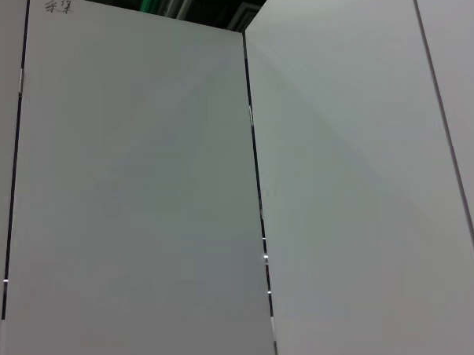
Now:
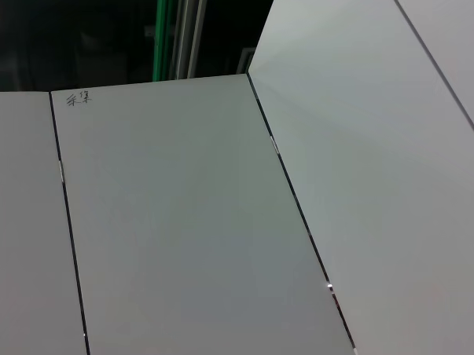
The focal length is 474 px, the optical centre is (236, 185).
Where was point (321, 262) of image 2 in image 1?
[264, 245]
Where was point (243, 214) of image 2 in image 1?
[201, 177]
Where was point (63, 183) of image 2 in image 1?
[19, 94]
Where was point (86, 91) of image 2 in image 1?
[68, 1]
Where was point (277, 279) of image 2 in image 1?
[217, 250]
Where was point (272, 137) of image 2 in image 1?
[250, 106]
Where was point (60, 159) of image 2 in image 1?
[22, 66]
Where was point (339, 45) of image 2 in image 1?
[346, 35]
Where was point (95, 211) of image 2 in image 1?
[47, 133]
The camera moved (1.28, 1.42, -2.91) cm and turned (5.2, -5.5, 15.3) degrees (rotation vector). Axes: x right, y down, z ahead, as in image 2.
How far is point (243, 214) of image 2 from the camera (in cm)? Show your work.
Match in image 1: (201, 177)
Lens distortion: small
Corrected for the turn = (201, 177) rotated by (-5.2, 5.5, -15.3) degrees = (251, 223)
Shift in y = 223 - 214 = 9 px, too small to triangulate
Depth by eye ~ 82.8 cm
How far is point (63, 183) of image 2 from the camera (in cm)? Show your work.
Match in image 1: (19, 94)
Lens distortion: small
Corrected for the turn = (19, 94) rotated by (-5.2, 5.5, -15.3) degrees = (63, 192)
Shift in y = 192 - 183 = 9 px, too small to triangulate
Depth by eye ~ 81.4 cm
